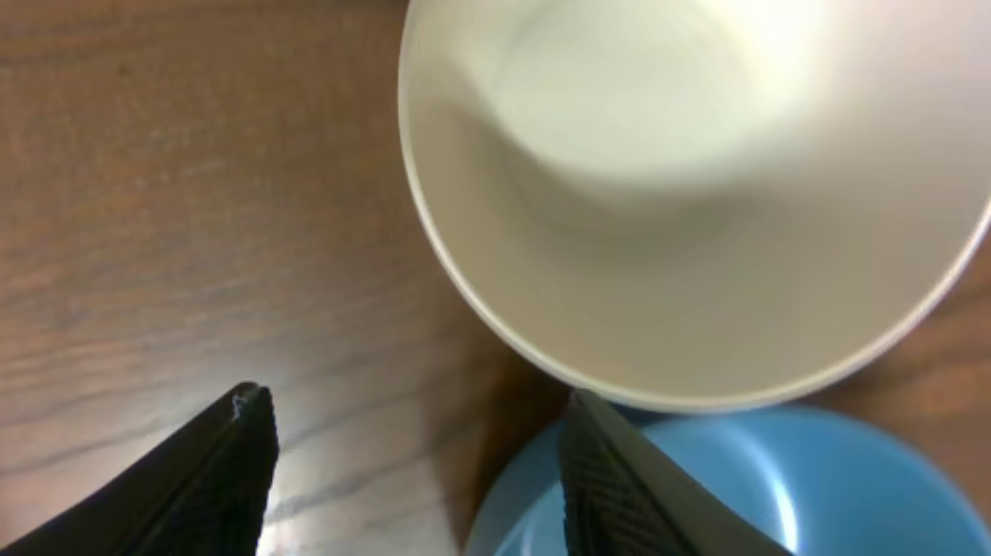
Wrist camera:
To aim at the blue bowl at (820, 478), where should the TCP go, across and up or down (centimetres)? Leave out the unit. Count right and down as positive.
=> [+14.6, +10.7]
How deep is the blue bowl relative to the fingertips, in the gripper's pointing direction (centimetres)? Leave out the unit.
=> 8.9
